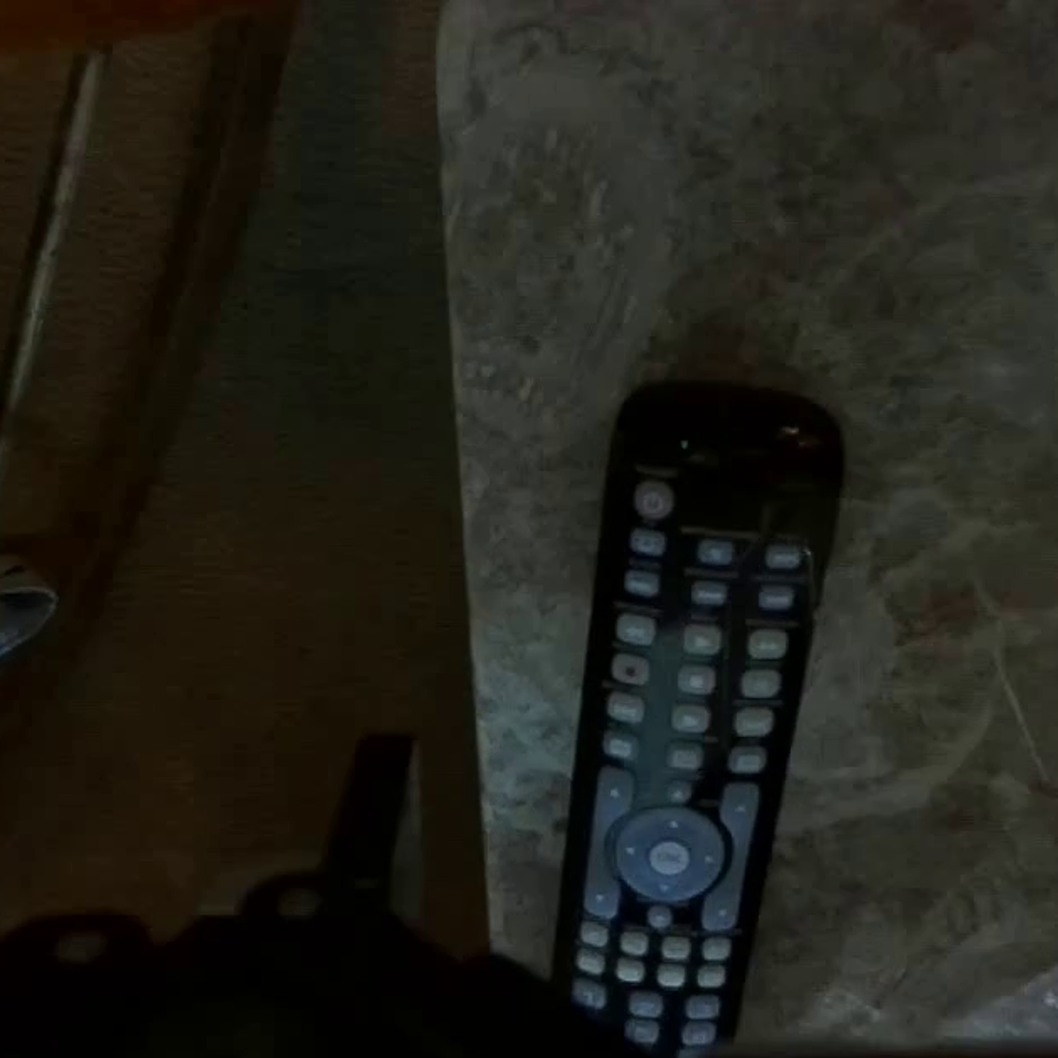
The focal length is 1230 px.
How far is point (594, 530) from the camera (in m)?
0.286
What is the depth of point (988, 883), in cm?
30.9
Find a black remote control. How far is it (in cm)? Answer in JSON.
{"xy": [729, 451], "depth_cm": 25.2}
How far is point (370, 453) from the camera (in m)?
0.880
